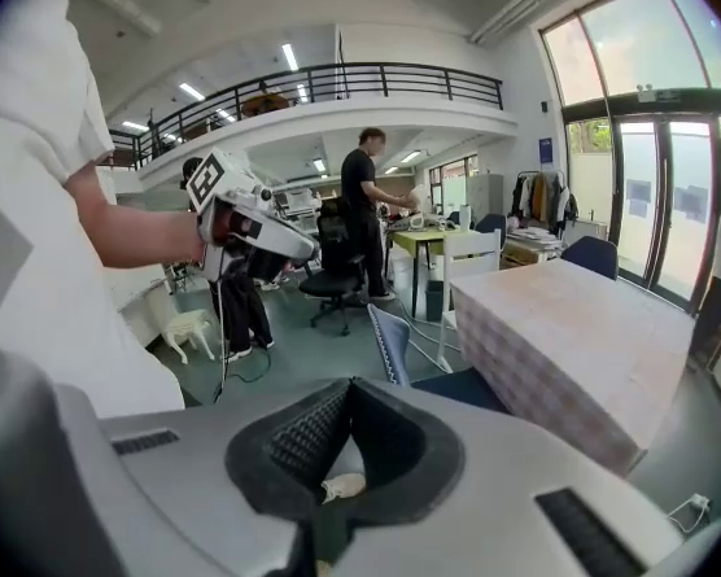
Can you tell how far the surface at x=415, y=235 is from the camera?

5.4 feet

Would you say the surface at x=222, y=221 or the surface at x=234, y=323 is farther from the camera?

the surface at x=234, y=323

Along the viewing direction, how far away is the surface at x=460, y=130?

10.1 feet

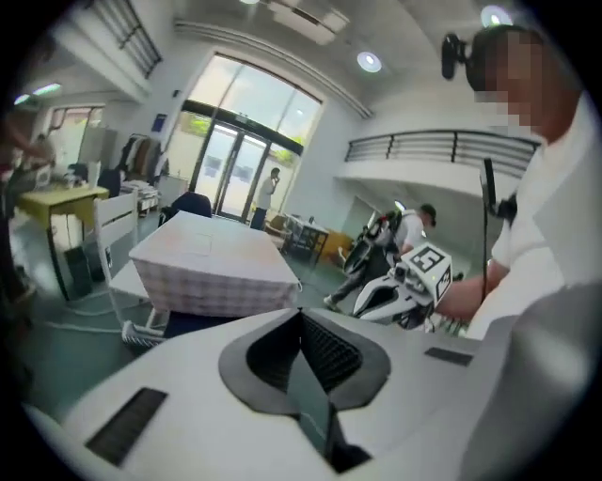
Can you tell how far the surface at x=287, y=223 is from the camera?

11.4 feet

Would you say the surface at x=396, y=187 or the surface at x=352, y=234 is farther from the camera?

the surface at x=352, y=234

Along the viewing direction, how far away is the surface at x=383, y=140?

10.0 feet

